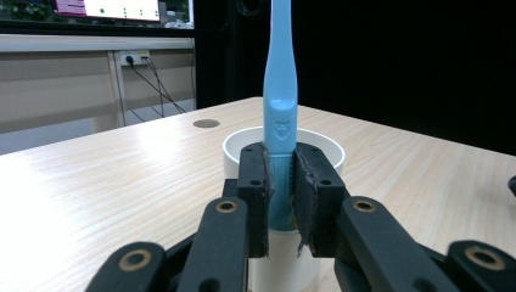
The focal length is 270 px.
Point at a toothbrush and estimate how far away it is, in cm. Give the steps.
Position in the image: (280, 82)
Endpoints: (264, 115), (296, 115)
Apparent size = 296 − 264 = 32 px
Actual size ≈ 1.2 cm
Distance from the camera = focal length × actual size / apparent size = 270 × 1.2 / 32 = 10.1 cm
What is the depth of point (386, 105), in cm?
88.2
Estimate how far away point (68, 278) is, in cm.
18.2
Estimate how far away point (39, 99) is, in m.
1.158
